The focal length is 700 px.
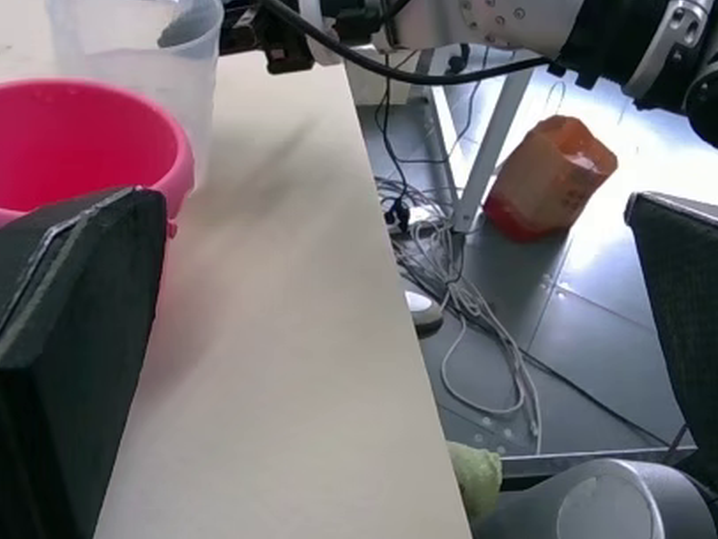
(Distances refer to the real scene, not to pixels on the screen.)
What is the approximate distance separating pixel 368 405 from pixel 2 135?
0.209m

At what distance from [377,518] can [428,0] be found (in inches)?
10.90

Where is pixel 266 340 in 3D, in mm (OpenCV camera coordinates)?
(-48, 36, 364)

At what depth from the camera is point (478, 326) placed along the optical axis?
1.408m

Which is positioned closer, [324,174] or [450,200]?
[324,174]

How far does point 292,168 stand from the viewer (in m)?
0.487

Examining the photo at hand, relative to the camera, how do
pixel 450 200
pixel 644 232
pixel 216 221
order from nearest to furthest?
pixel 644 232 → pixel 216 221 → pixel 450 200

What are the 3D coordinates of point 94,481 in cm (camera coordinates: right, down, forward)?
(-2.8, 2.2, 7.5)

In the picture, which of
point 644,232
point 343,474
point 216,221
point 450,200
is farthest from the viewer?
point 450,200

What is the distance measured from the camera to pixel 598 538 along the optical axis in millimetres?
393

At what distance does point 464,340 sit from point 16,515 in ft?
4.366

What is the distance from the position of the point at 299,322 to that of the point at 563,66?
8.27 inches

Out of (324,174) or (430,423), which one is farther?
(324,174)

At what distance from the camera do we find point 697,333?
0.083m

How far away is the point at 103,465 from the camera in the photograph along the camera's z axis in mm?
77

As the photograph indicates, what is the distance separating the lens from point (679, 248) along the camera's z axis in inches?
3.43

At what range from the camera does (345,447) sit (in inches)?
12.65

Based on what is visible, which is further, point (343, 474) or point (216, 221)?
point (216, 221)

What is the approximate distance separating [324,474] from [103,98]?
20.0 cm

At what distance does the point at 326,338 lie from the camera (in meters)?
0.372

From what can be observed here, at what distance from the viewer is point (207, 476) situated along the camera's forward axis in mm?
298

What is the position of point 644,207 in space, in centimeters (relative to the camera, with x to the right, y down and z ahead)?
(4.0, -0.9, 9.6)
